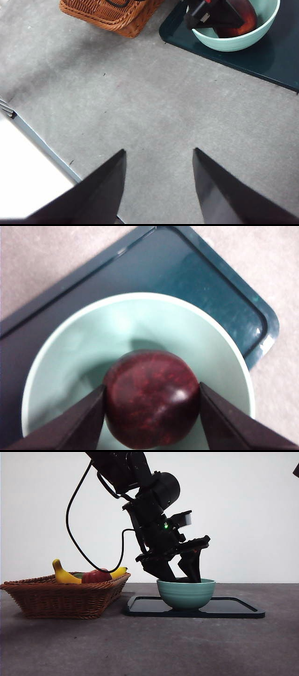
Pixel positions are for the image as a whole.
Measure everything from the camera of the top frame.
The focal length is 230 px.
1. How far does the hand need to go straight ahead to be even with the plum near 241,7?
roughly 0.218 m
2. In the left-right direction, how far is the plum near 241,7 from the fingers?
right: 0.107 m
